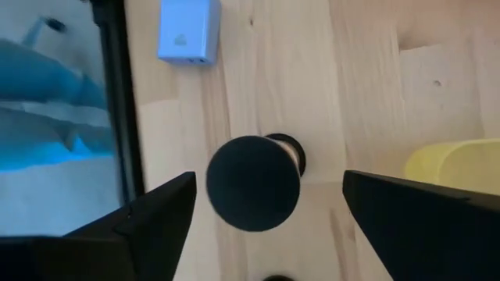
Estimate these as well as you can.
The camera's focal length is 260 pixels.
To approach the lavender plug adapter from its side facing toward the gripper, should you come in from the left or right, in the camera's view?
Right.
A caption banner slides in from one edge of the photo. From which edge, bottom or top, must it come to cover the lavender plug adapter before the black-capped sand timer?
Top.
